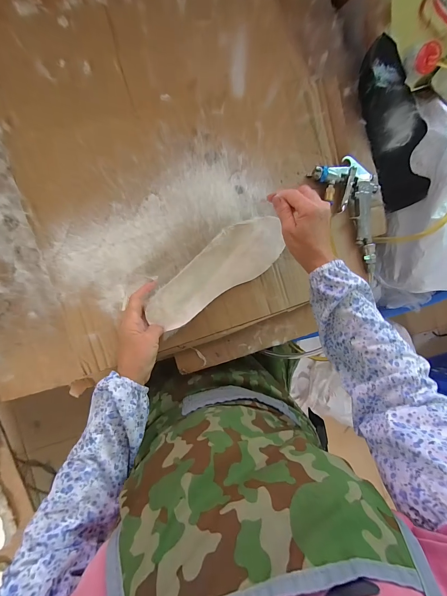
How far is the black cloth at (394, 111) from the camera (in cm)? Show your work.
Edges: (375, 40), (415, 203)
Real size ≈ 32.2 cm
Size in the image = √((415 - 375)² + (203 - 40)²) = 168 px
Focal length ≈ 270 px
Distance = focal length · real size / size in the image = 270 · 32.2 / 168 = 51.8 cm
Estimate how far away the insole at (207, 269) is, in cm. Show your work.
Edges: (145, 316), (280, 226)
Real size ≈ 26.7 cm
Size in the image = √((280 - 145)² + (316 - 226)²) = 162 px
Distance = focal length · real size / size in the image = 270 · 26.7 / 162 = 44.5 cm
